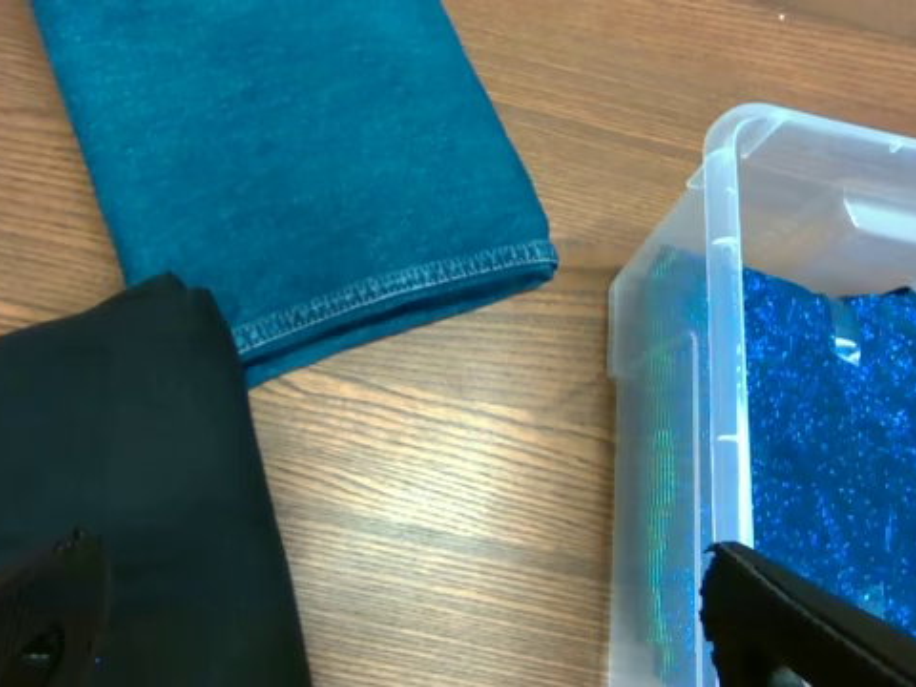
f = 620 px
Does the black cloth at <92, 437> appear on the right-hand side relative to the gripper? No.
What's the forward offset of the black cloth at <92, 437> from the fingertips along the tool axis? 14.5cm.
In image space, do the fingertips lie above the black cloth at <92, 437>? No.
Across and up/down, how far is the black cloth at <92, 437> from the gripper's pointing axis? 13.0cm left, 7.7cm down.
